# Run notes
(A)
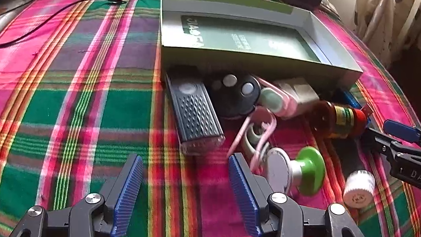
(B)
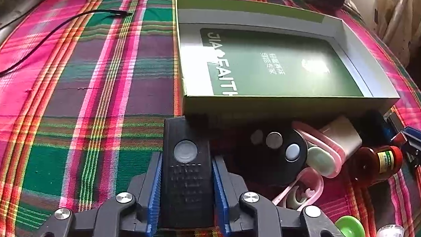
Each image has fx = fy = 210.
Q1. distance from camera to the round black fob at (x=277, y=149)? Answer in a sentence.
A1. The photo places the round black fob at (x=277, y=149) at a depth of 11.4 centimetres.

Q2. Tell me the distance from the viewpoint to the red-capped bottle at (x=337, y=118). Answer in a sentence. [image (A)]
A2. The range from the camera to the red-capped bottle at (x=337, y=118) is 13.3 centimetres.

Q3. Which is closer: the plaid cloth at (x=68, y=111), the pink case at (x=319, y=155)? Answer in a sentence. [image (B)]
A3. When the plaid cloth at (x=68, y=111) and the pink case at (x=319, y=155) are compared by distance to the camera, the closer is the pink case.

